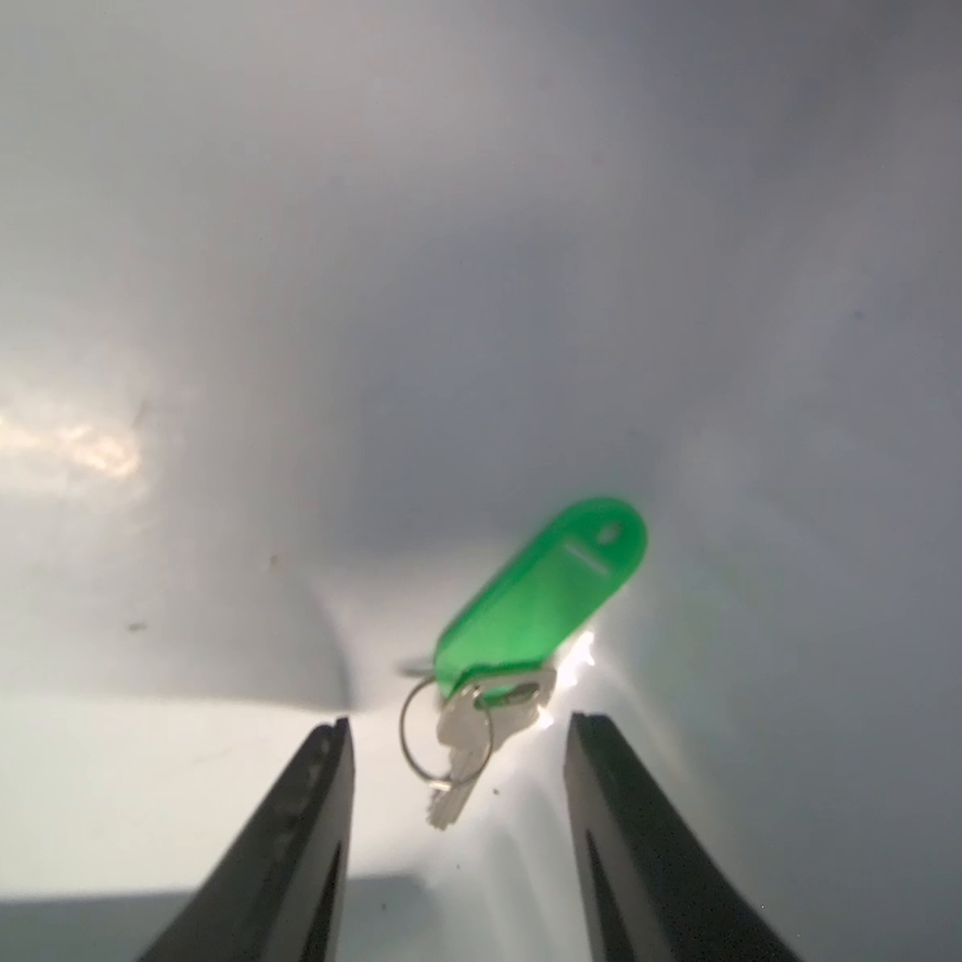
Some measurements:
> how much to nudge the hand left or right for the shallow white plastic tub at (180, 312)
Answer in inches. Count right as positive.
-1.4
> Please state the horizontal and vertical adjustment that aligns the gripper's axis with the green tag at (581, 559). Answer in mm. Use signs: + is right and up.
(20, 30)
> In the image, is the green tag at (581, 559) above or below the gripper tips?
above
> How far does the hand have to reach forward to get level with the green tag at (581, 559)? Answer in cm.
2.0
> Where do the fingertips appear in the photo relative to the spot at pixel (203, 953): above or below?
above
